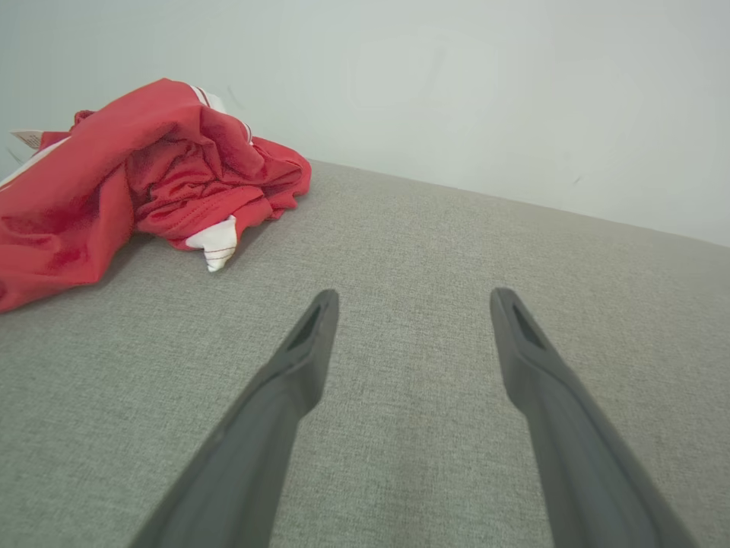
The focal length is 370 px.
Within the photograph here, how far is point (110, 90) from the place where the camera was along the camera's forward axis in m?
0.673

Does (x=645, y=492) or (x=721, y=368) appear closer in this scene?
(x=645, y=492)

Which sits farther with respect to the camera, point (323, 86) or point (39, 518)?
point (323, 86)

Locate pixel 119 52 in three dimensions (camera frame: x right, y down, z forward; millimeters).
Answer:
(-391, -354, 637)

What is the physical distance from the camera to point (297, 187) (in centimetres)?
36.2

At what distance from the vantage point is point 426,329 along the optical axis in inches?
9.66

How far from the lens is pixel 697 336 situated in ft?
0.852

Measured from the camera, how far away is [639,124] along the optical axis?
53.1 centimetres

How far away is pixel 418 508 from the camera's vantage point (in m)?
0.169

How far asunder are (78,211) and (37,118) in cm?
66.3

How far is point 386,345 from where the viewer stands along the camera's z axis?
233 millimetres

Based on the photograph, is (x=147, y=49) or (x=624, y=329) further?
(x=147, y=49)

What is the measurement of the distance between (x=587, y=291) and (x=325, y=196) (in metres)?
0.263

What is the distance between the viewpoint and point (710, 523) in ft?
0.530

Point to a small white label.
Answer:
(25, 137)

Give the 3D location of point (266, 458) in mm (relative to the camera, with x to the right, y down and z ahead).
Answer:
(-18, 34, 69)

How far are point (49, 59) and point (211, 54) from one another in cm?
29.3

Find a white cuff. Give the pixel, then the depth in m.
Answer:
(215, 243), 0.269 m

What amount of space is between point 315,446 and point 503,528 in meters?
0.099
